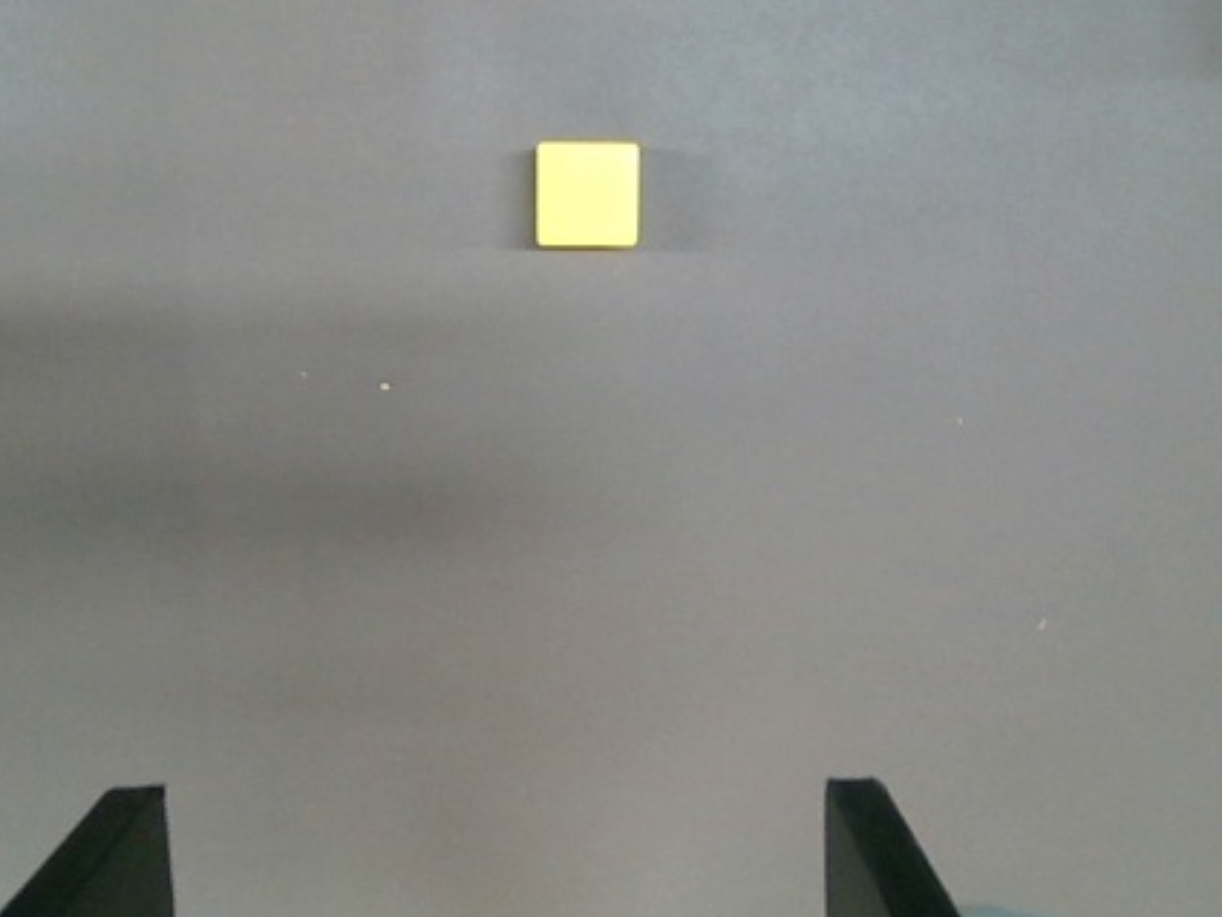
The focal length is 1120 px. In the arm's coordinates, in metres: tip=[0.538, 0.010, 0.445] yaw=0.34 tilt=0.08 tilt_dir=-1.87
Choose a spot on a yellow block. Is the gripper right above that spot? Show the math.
Yellow block: at (586, 177)
Going straight down, the gripper lands at: (582, 360)
Error right in the image ≈ 0.004 m
Error up in the image ≈ 0.096 m
Image right, in the arm's axes = (cos(yaw), sin(yaw)) = (cos(0.34), sin(0.34)) = (0.943, 0.333)
Image up, in the arm's axes = (-sin(yaw), cos(yaw)) = (-0.333, 0.943)
Move = error right · image right + error up · image up = 0.004 · (0.943, 0.333) + 0.096 · (-0.333, 0.943) = (-0.028, 0.092) m
Goal = tip + move = (0.538, 0.010) + (-0.028, 0.092) = (0.510, 0.102) m
Length of the move = √((-0.028)² + 0.092²) = 0.096 m
Lined up (within 0.02 m)? 0.096 ≥ 0.02, so no
